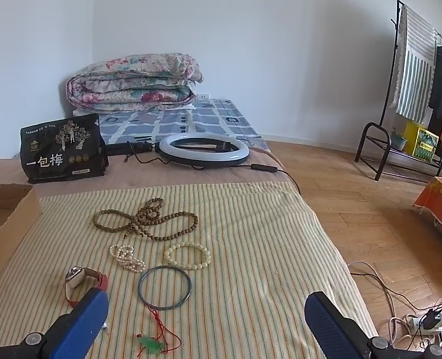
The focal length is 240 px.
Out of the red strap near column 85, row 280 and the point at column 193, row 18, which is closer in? the red strap near column 85, row 280
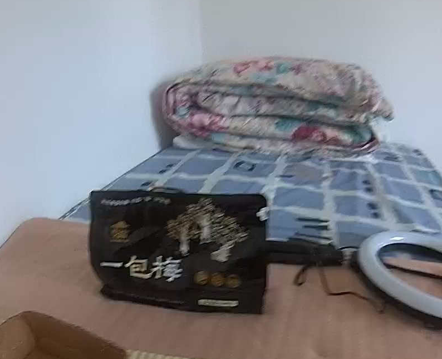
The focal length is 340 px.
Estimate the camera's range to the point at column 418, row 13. Maybe 121.5 centimeters.
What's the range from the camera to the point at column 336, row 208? It's roughly 74.6 centimeters from the lens.
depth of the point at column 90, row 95 Close to 84.6 centimeters.
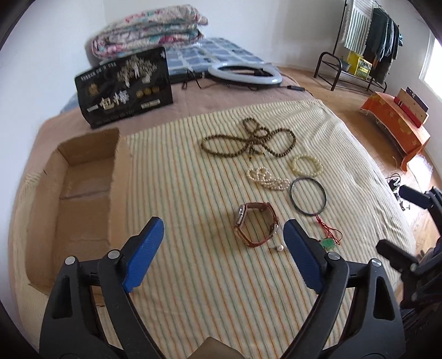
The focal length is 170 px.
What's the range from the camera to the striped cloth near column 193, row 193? The depth is 24.0 centimeters.
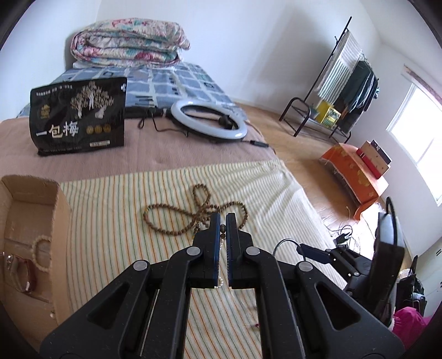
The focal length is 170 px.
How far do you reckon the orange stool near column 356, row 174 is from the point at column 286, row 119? My estimate is 118.2 centimeters.
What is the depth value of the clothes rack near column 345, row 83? The depth is 146.3 centimeters.
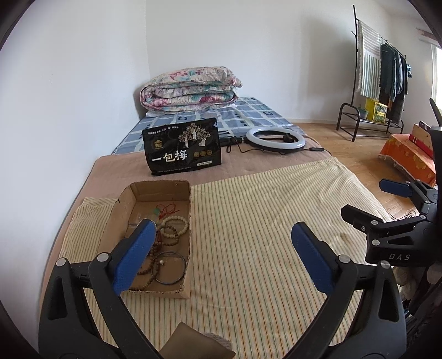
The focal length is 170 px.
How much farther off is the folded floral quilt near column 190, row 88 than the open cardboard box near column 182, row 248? Estimated 78.5 centimeters.
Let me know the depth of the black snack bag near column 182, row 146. Its depth is about 50.9 centimeters.
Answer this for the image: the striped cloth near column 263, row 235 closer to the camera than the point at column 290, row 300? no
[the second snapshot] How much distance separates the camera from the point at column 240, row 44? Approximately 150.1 centimeters.
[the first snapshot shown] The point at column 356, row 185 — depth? Roughly 139.7 centimeters.
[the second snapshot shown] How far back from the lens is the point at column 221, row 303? 40.2 centimeters, roughly.
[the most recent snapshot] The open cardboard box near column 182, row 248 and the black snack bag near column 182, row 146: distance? I get 31.0 centimeters.
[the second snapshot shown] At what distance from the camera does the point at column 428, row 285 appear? Somewhere near 44.0 centimeters.
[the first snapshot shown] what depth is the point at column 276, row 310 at It's roughly 25.7 centimeters from the lens.
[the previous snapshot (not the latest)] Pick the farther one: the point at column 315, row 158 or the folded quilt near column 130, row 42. I'd go with the point at column 315, row 158.
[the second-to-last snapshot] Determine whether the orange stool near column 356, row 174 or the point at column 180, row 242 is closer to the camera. The point at column 180, row 242 is nearer.
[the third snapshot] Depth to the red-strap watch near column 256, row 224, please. Somewhere near 22.0 centimeters.
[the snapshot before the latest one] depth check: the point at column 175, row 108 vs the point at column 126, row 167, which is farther The point at column 175, row 108 is further.
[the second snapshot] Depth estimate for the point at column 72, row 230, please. 62.1 centimeters or so.
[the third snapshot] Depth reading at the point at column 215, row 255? That's 19.2 centimeters.
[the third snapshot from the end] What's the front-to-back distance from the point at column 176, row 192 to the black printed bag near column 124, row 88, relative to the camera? Something like 7.1 centimeters.
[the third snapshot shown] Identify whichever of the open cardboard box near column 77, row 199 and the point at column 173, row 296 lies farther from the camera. The open cardboard box near column 77, row 199.
